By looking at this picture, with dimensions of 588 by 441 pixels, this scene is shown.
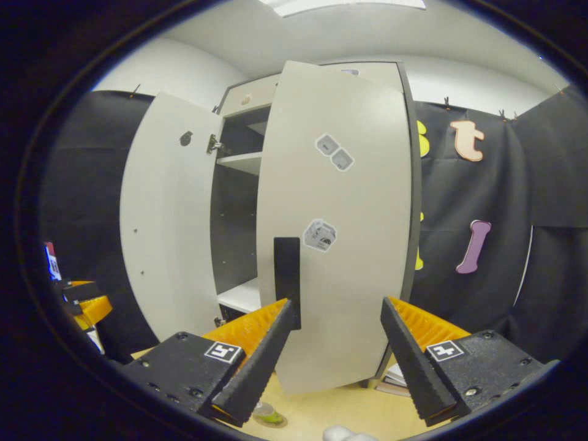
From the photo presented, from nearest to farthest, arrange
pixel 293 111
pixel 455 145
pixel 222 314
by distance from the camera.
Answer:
pixel 293 111
pixel 222 314
pixel 455 145

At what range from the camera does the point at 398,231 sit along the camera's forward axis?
0.295 metres

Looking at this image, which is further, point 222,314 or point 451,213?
point 451,213

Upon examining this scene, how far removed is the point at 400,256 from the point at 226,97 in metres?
0.675

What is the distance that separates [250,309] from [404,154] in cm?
55.5

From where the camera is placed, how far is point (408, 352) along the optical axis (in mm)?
66

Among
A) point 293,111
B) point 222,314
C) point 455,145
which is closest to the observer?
point 293,111

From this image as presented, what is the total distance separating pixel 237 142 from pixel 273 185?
1.295 ft

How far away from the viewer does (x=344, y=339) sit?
0.317 metres

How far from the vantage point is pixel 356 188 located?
0.991 ft

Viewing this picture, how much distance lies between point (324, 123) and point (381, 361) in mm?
590

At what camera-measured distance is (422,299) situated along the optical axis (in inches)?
28.51

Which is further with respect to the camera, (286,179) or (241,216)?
(241,216)

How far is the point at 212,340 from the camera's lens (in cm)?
7.6

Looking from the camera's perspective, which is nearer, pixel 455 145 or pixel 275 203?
pixel 275 203

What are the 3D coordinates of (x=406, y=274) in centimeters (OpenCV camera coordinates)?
(19.6, 11.1, 29.4)

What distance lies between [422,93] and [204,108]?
1.129 metres

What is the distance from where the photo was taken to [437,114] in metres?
0.689

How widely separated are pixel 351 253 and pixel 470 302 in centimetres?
92.2

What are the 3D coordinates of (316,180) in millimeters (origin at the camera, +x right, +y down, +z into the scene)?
(34, -70, 294)

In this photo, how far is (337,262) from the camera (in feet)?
1.009

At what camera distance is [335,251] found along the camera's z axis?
30.6 centimetres

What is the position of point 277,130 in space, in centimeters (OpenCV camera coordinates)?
(-3.1, -15.6, 27.5)
